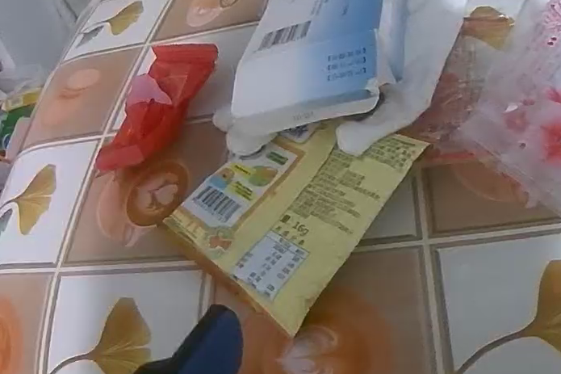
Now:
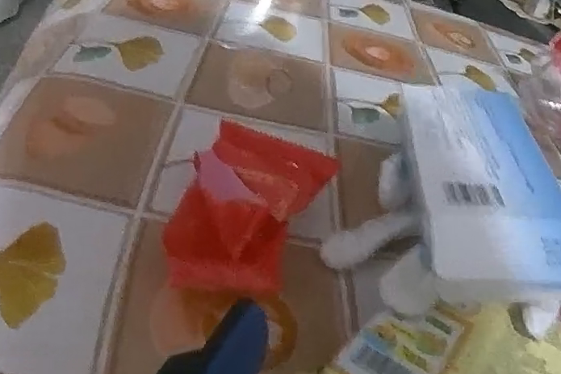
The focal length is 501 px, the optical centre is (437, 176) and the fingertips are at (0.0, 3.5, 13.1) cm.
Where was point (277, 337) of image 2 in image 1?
[172, 194]
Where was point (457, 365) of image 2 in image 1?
[276, 191]
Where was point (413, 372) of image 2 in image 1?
[236, 202]
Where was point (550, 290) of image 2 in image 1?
[337, 104]
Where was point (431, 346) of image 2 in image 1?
[262, 178]
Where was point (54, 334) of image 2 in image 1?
[44, 232]
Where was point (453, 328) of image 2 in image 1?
[287, 158]
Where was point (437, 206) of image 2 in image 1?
[247, 56]
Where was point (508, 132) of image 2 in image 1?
out of view
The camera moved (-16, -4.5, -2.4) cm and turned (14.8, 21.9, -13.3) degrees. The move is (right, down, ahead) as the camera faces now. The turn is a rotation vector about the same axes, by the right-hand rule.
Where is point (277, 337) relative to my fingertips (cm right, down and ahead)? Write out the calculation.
Same point in image 1: (172, 194)
Lens distortion: too large to triangulate
Depth: about 18.9 cm
Right of the camera: about -6.5 cm
Down from the camera: about 6.5 cm
From the fingertips = (right, down, depth) - fingertips = (-6.5, 6.5, 18.9) - (0.0, 3.5, 13.1) = (-6.5, 3.0, 5.8) cm
Is that point where the fingertips would close? no
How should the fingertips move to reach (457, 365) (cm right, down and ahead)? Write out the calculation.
Same point in image 1: (276, 191)
Lens distortion: small
With the camera's turn undone = (276, 191) rotated by (-14.8, -21.9, 13.3) degrees = (-7, 269)
Disparity in x = -7 - 457 = -464 px
Pixels from centre = -7 - 437 = -444 px
Depth = (focal length * move right - pixels from centre * move ahead) / disparity = (501 * (-16) - (-444) * (-2.4)) / (-464) = (-8016 - 1065.6) / (-464) = -9081.6 / (-464) = 19.6 cm
Right of the camera: about 0.8 cm
Down from the camera: about 7.8 cm
From the fingertips = (right, down, depth) - fingertips = (0.8, 7.8, 19.6) - (0.0, 3.5, 13.1) = (0.8, 4.3, 6.5) cm
Is that point where the fingertips would close? no
